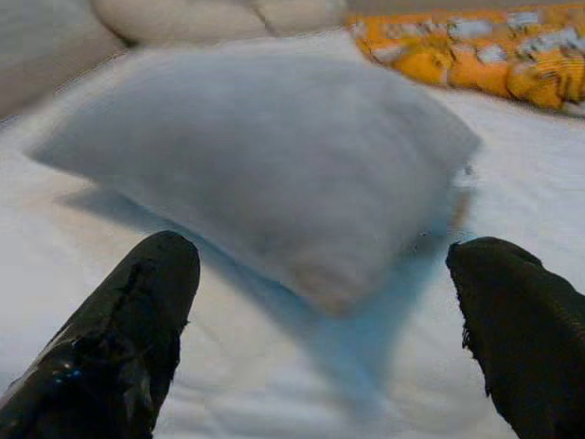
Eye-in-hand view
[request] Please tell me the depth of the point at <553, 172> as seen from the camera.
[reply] 41.4 cm
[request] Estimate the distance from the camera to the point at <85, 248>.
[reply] 37.4 cm
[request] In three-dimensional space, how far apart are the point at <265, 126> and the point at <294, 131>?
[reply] 2.0 cm
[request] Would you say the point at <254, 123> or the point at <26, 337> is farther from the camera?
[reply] the point at <26, 337>
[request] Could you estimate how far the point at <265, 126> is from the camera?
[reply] 24.0 cm
